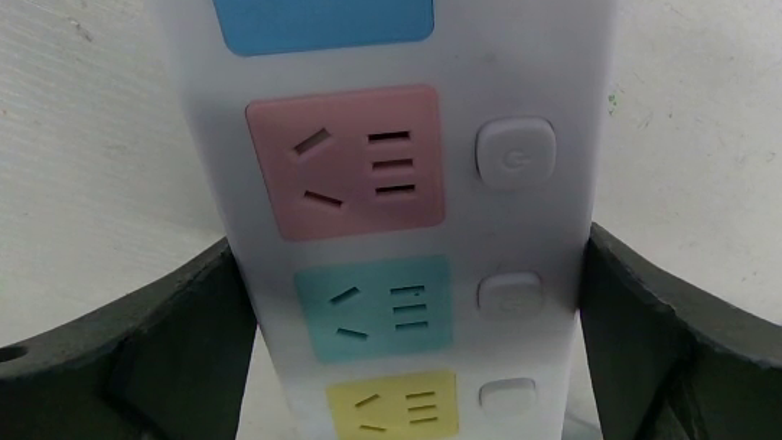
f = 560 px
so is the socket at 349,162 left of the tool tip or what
Yes
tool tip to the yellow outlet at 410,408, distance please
About 4.8 centimetres from the yellow outlet at 410,408.
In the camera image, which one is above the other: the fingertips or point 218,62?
In the camera image, point 218,62 is above the fingertips.
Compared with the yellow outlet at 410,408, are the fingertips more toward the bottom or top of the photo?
The fingertips are nearer the top of the photo than the yellow outlet at 410,408.
